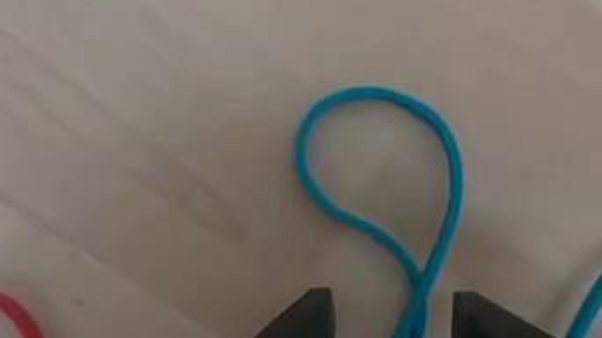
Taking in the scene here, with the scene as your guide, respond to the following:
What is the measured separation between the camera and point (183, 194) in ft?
0.336

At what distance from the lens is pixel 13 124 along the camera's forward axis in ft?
0.327

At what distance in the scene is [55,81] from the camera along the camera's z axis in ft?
0.330

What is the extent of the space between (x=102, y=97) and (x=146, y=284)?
3.3 centimetres

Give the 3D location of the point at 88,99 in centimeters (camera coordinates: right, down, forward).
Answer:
(-3.6, -1.2, 10.1)

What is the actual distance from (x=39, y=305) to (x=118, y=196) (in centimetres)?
2.3

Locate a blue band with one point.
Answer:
(382, 215)

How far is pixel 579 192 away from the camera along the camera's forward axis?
4.33 inches

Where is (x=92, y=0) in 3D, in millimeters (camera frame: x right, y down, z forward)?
(-35, -28, 101)

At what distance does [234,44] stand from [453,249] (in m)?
0.055

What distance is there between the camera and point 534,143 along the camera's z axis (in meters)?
0.109

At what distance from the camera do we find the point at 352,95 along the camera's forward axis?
0.344ft

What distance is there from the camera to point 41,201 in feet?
0.328

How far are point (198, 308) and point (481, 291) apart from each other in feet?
0.177

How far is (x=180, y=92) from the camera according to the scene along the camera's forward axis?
103 mm
